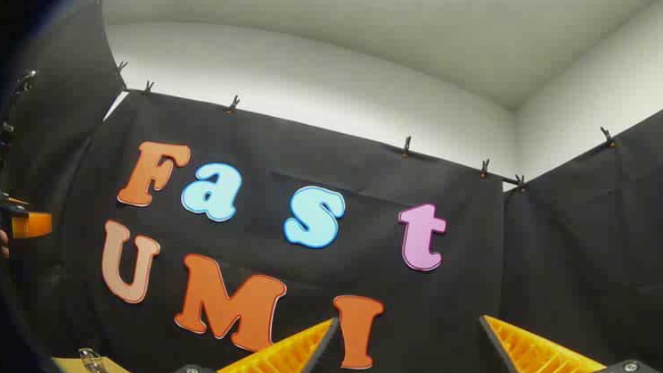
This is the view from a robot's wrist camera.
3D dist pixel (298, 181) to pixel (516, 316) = 1023 mm
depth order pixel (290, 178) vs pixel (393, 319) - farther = pixel (290, 178)
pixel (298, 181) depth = 973 mm
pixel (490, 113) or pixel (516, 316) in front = pixel (516, 316)
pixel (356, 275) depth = 859 mm
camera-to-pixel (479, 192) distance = 1065 mm
